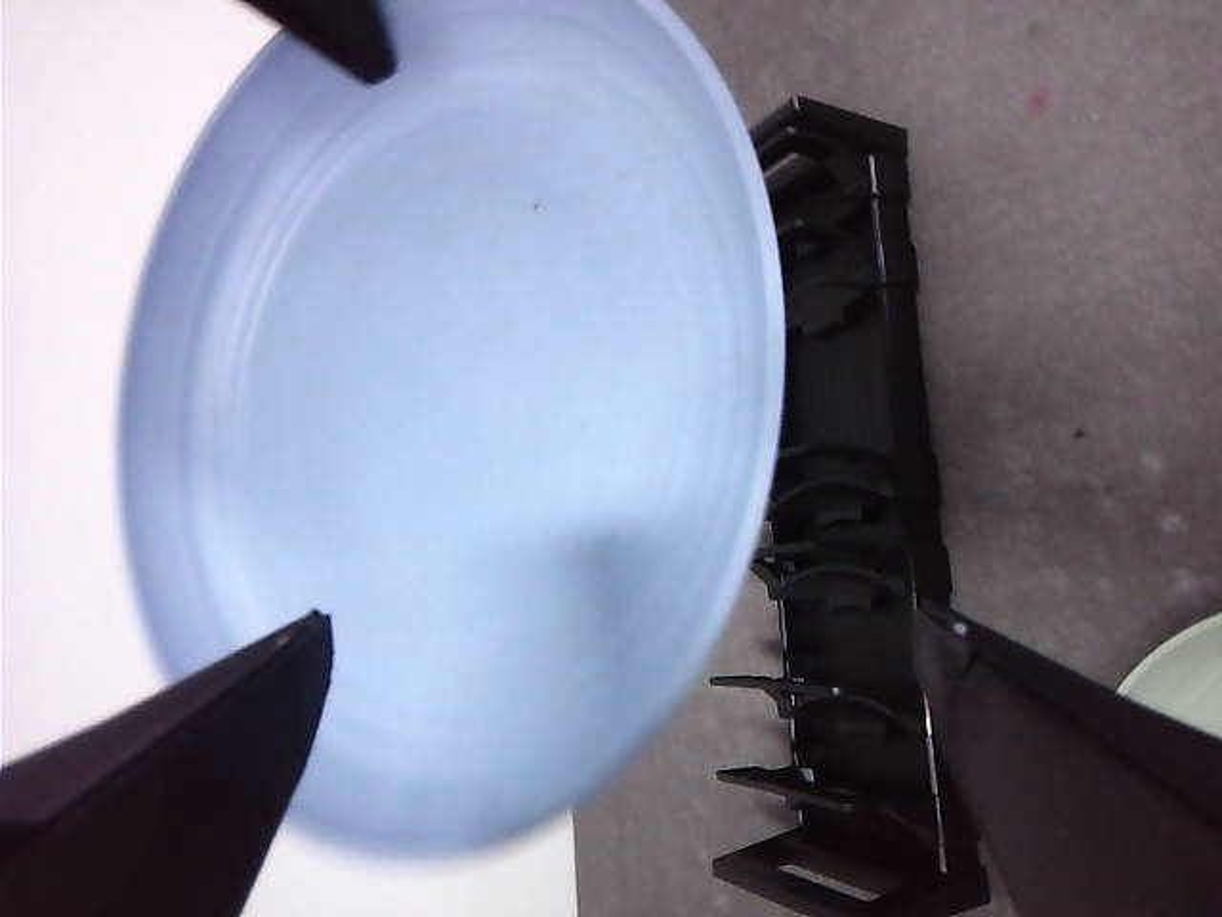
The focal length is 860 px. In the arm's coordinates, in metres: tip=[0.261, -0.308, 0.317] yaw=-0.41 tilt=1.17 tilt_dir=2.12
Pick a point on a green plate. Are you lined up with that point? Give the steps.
Green plate: pixel (1184, 669)
Spot straight below the gripper: right of the image
Gap right in the image ≈ -0.084 m
Gap up in the image ≈ -0.013 m
Image right, in the arm's axes = (cos(yaw), sin(yaw)) = (cos(-0.41), sin(-0.41)) = (0.917, -0.399)
Image up, in the arm's axes = (-sin(yaw), cos(yaw)) = (0.399, 0.917)
Move = gap right * image right + gap up * image up = -0.084 * (0.917, -0.399) + (-0.013) * (0.399, 0.917) = (-0.082, 0.022) m
Target = tip + move = (0.261, -0.308) + (-0.082, 0.022) = (0.179, -0.286) m
Length of the move = sqrt((-0.082)^2 + 0.022^2) = 0.085 m
Lined up (within 0.02 m)? 0.085 >= 0.02, so no
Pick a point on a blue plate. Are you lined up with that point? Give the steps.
Blue plate: pixel (461, 383)
Spot straight below the gripper: right of the image
Gap right in the image ≈ -0.093 m
Gap up in the image ≈ 0.065 m
Image right, in the arm's axes = (cos(yaw), sin(yaw)) = (cos(-0.41), sin(-0.41)) = (0.917, -0.399)
Image up, in the arm's axes = (-sin(yaw), cos(yaw)) = (0.399, 0.917)
Move = gap right * image right + gap up * image up = -0.093 * (0.917, -0.399) + 0.065 * (0.399, 0.917) = (-0.059, 0.097) m
Target = tip + move = (0.261, -0.308) + (-0.059, 0.097) = (0.202, -0.211) m
Length of the move = sqrt((-0.059)^2 + 0.097^2) = 0.114 m
Lined up (within 0.02 m)? 0.114 >= 0.02, so no
